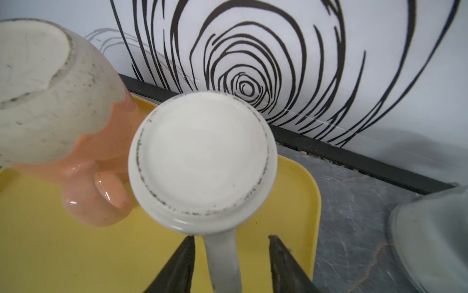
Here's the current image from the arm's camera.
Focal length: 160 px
(1) How should I move — left/right, up/down — so the gripper aims at the yellow tray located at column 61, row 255? Round it.
Solution: left 13 centimeters / down 4 centimeters
(2) In this picture, how far from the camera is the white mug located at column 203, row 156? Round it.
Solution: 9 centimeters
(3) Estimate how far the peach glossy mug located at column 72, row 117 sits to the left or right of the gripper tips. Round it.
Solution: left 9 centimeters
(4) Relative to my gripper, is the white mug located at column 203, row 156 on the left or the right?
Solution: left
(5) Given the gripper's current pointing direction, how far ahead of the fingertips is the peach glossy mug located at column 72, row 117? Round it.
Solution: 3 centimeters
